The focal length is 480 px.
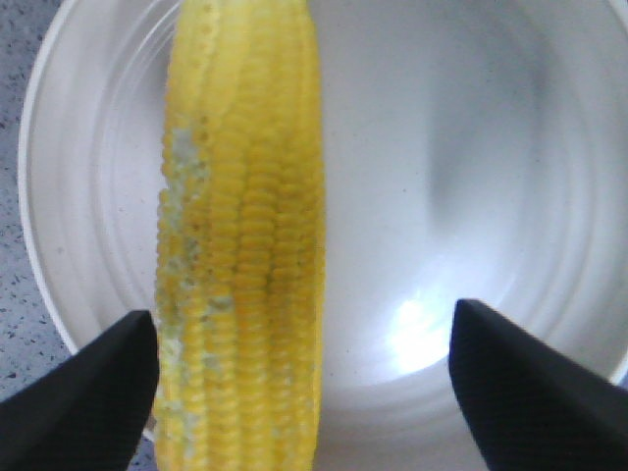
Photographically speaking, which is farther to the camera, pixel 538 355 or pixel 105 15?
pixel 105 15

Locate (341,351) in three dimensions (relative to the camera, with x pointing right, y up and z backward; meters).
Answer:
(0.015, -0.047, -0.166)

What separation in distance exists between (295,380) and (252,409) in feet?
0.042

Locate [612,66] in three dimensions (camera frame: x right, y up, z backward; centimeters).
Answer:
(8.2, 3.9, -12.6)

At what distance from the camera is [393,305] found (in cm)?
16.2

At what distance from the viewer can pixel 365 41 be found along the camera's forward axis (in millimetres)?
149

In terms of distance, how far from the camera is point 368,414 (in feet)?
0.541

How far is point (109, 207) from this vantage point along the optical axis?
0.562 ft

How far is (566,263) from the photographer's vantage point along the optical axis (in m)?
0.144

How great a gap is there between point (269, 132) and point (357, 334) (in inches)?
3.26

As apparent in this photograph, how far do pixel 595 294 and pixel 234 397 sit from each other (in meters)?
0.104

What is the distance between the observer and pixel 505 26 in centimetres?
13.8

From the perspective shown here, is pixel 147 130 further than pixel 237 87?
Yes

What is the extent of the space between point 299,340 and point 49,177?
10.2 centimetres

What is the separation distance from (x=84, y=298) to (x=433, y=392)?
12.2 centimetres

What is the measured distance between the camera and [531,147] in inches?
5.69

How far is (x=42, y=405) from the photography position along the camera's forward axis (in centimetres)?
7.6

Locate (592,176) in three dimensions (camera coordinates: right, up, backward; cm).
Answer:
(8.3, 1.1, -13.8)

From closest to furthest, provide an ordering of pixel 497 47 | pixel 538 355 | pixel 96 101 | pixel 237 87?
pixel 538 355, pixel 237 87, pixel 497 47, pixel 96 101

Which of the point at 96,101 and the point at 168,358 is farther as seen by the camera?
the point at 96,101

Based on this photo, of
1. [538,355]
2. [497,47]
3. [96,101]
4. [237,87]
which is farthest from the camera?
[96,101]

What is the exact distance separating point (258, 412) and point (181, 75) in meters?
0.085

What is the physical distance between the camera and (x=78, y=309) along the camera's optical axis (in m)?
0.167
